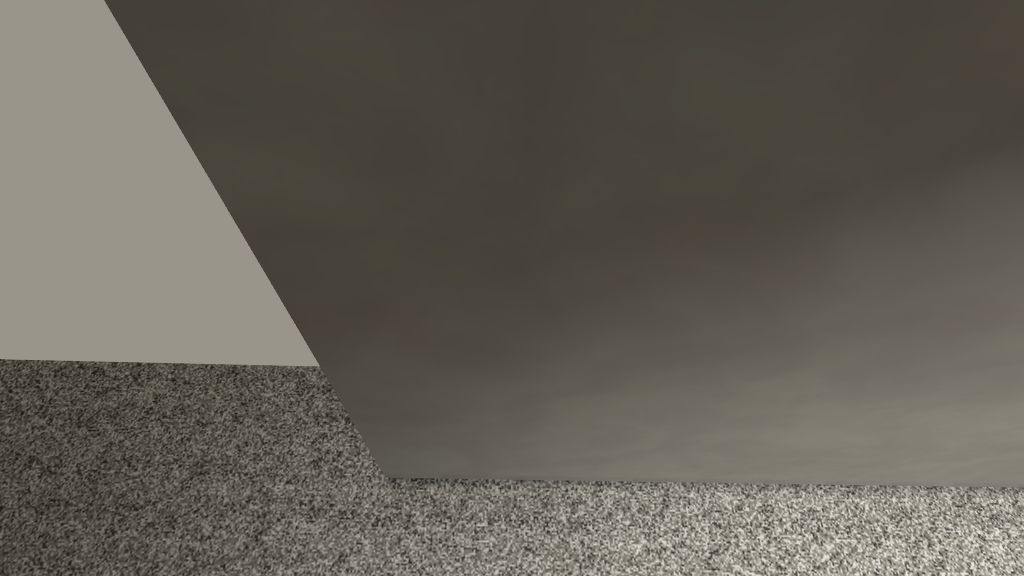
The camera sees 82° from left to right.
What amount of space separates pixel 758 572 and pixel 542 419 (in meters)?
1.031

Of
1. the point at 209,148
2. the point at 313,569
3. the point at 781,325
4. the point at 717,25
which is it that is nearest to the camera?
the point at 717,25

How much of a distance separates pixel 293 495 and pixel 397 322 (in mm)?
1248

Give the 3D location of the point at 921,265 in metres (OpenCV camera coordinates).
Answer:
(0.592, -0.033, 0.849)

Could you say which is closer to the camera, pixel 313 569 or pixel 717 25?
pixel 717 25

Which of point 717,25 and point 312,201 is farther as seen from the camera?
point 312,201

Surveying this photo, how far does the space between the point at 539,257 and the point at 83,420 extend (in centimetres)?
201.3

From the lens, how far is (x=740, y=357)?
1129 mm

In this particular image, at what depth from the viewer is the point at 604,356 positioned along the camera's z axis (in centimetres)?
112.8

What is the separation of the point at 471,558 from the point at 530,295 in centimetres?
128.5

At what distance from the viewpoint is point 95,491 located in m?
1.927

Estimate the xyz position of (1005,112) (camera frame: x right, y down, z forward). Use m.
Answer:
(0.506, -0.180, 0.602)

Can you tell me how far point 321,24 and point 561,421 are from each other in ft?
3.746

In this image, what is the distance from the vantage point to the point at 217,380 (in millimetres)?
2140

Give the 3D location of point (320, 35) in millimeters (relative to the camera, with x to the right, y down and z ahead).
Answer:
(-172, -227, 529)

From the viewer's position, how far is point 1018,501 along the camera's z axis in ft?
6.728

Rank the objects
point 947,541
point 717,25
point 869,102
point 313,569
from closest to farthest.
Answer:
point 717,25 < point 869,102 < point 313,569 < point 947,541

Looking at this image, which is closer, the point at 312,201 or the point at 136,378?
the point at 312,201

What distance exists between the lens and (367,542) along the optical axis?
6.190 feet

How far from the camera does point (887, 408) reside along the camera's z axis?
54.07 inches

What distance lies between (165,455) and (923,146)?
7.339 ft

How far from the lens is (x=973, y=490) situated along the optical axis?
206.3cm

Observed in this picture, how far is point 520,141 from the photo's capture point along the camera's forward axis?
641mm
